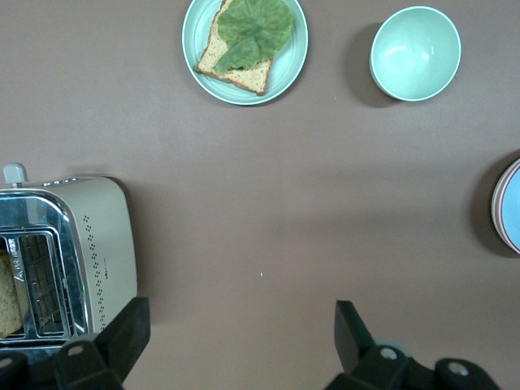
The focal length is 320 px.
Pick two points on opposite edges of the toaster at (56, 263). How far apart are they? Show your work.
Real span ≈ 17.9 cm
Edge pixels: (10, 263), (135, 263)
Span in pixels = 135 − 10 = 125 px
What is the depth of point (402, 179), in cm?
55.0
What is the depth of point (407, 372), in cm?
9.8
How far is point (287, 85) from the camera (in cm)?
50.6
